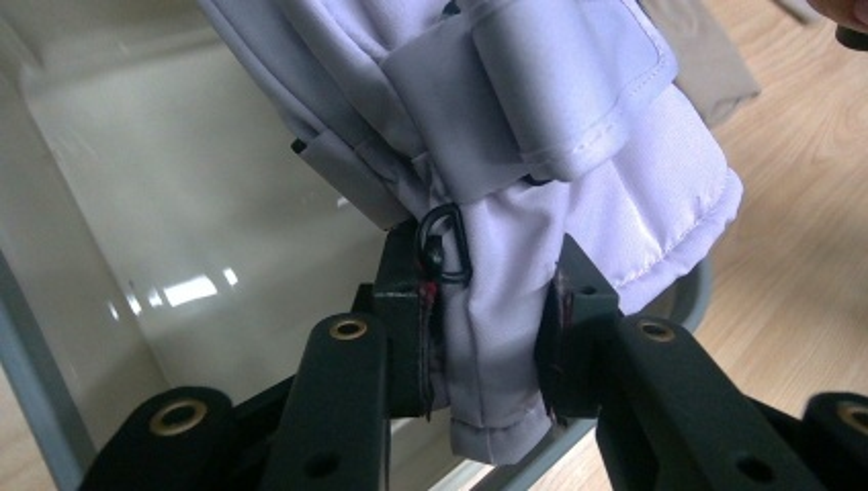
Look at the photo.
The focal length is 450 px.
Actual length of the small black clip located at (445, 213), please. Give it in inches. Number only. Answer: 0.6
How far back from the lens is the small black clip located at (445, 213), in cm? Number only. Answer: 8.4
